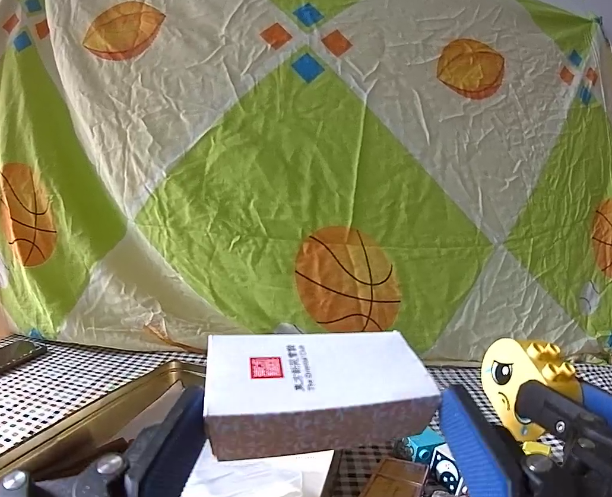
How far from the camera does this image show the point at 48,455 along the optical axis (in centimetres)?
18.2

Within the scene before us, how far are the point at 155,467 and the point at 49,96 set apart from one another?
632 mm

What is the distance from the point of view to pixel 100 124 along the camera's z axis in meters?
0.457

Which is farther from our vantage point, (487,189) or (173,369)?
(487,189)

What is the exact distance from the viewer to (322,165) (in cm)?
49.2

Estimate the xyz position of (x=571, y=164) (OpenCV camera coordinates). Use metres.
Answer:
(0.487, -0.175, 0.533)

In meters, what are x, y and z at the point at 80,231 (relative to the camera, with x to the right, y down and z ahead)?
(-0.339, -0.036, 0.472)

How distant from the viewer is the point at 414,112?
504mm

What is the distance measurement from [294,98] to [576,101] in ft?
1.819

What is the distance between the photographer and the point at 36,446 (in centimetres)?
17.5

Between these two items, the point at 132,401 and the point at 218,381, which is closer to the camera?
the point at 218,381

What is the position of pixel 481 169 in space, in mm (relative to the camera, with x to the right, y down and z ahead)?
(273, -131, 517)

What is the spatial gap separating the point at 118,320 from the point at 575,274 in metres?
0.788

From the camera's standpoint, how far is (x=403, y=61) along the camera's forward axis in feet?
1.644

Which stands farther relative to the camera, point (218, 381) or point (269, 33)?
point (269, 33)

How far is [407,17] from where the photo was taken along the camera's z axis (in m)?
0.500

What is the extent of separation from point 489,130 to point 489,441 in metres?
0.565

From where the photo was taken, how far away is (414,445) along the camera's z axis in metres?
0.264

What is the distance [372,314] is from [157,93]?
450mm

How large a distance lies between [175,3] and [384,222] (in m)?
0.487

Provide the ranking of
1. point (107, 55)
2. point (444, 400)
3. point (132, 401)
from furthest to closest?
point (107, 55) > point (132, 401) > point (444, 400)

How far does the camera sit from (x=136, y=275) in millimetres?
496

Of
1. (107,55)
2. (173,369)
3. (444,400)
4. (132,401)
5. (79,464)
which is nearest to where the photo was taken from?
(444,400)
